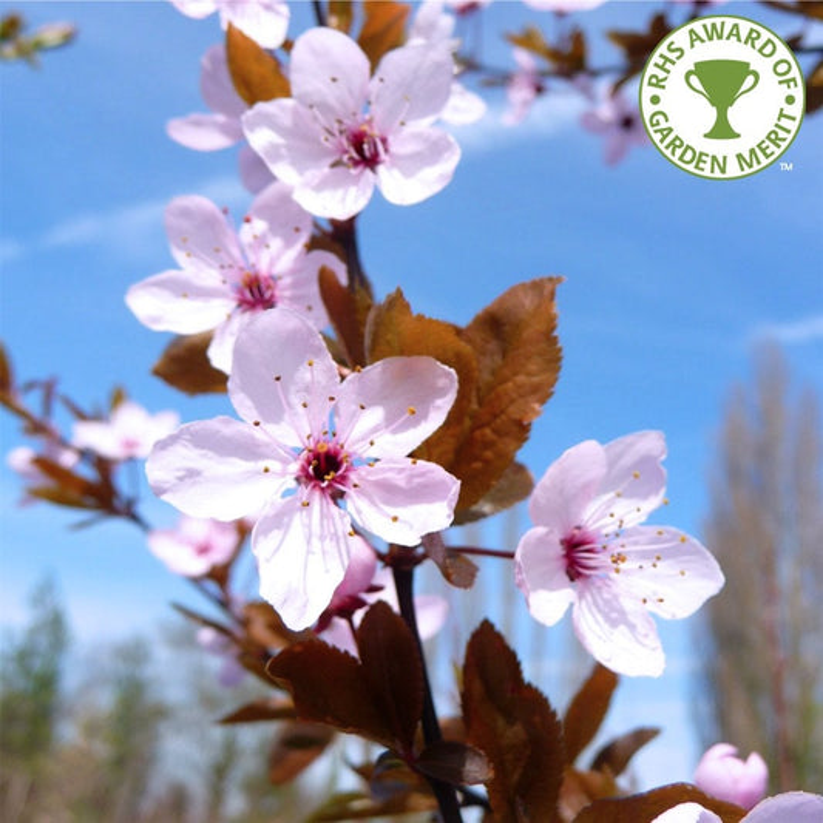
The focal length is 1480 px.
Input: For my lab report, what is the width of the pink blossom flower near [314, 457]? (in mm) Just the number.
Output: 23
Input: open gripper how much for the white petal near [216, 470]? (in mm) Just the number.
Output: 8
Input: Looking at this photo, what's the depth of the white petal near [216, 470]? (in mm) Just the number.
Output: 112
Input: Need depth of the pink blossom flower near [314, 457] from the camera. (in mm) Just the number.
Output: 116
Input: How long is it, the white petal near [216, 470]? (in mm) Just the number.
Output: 11
